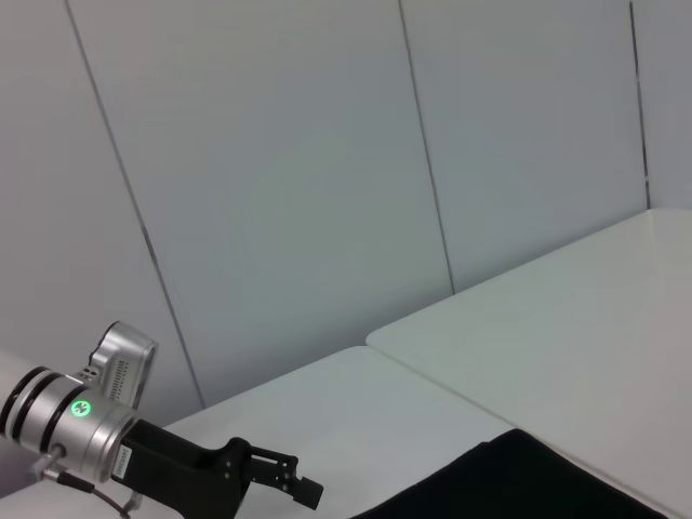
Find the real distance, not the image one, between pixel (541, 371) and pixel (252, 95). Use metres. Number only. 0.456
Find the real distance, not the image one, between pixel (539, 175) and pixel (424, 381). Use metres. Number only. 0.405
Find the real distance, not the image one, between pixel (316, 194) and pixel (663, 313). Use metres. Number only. 0.434
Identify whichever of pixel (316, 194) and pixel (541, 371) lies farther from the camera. pixel (316, 194)
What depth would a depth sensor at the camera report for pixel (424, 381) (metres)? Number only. 0.725
